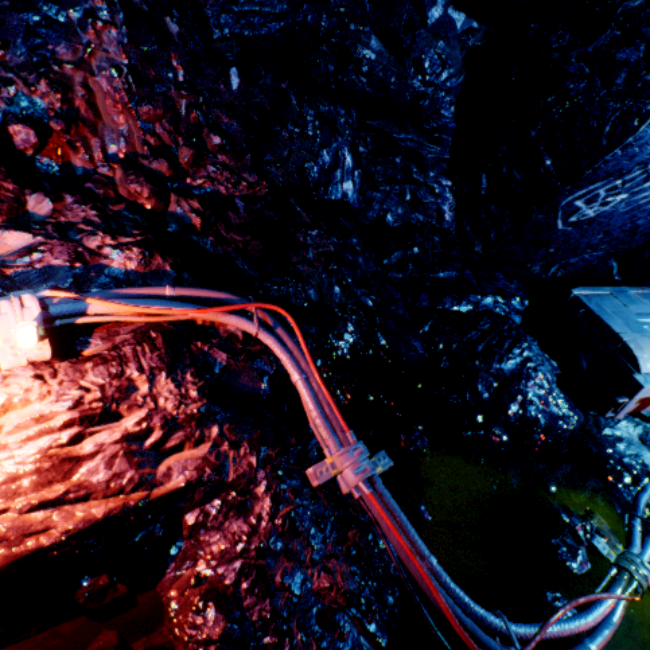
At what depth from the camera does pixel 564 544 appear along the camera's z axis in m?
2.81

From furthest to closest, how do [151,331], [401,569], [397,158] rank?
[397,158]
[151,331]
[401,569]

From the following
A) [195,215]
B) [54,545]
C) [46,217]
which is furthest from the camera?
[195,215]

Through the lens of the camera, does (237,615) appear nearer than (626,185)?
Yes

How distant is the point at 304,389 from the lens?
2648 mm

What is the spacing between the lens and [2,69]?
8.58 feet

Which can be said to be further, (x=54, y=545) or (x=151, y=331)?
(x=151, y=331)

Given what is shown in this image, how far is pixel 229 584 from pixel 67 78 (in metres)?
3.05

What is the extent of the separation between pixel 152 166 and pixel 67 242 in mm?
809

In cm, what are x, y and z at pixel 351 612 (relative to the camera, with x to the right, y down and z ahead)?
(13, 132, 210)

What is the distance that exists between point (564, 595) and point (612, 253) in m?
3.97

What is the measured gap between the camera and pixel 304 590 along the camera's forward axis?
82.8 inches

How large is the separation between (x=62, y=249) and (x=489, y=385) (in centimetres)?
326

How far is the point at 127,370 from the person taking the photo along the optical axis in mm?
2244

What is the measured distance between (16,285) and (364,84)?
109 inches

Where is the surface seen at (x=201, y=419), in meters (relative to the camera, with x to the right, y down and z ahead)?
(-0.63, 0.47, 2.30)

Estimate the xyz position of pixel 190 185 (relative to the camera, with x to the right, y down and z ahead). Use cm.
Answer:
(-101, -107, 323)

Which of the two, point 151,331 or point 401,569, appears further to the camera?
point 151,331

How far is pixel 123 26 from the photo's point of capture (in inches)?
103

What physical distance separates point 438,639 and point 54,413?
6.72ft

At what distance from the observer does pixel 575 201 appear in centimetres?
387

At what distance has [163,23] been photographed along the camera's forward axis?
9.01ft

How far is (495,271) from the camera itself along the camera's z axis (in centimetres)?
459
